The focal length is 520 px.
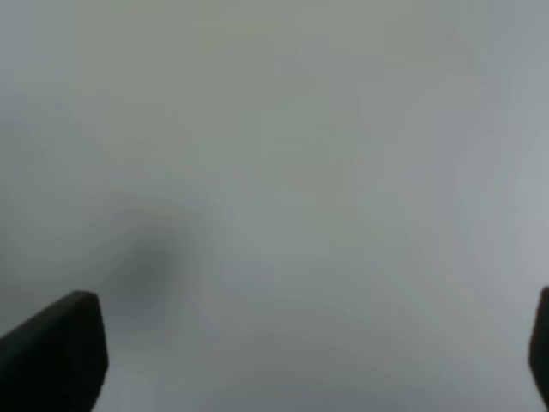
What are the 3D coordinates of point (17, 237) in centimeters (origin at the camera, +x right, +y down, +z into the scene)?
(-13.3, 1.4, 26.8)

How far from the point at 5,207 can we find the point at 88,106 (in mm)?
67

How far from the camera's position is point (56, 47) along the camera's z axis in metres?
0.276

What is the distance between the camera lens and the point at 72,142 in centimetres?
27.2

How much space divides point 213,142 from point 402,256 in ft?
0.370

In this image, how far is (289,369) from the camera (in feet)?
0.844

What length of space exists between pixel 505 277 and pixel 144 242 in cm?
18.2

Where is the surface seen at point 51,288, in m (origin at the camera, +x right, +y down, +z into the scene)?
(-0.115, 0.040, 0.265)

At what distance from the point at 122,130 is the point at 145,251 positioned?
6.4cm

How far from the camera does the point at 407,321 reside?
258mm

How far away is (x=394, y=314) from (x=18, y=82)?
0.227m

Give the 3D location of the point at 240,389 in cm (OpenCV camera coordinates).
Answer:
(-1.9, 8.8, 25.7)

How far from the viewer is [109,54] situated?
0.275 meters

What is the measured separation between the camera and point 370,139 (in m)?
0.268

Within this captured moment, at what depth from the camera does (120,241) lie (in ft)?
0.873

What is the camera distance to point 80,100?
10.76 inches

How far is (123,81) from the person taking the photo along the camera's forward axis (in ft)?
0.898

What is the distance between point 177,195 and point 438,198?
133 mm
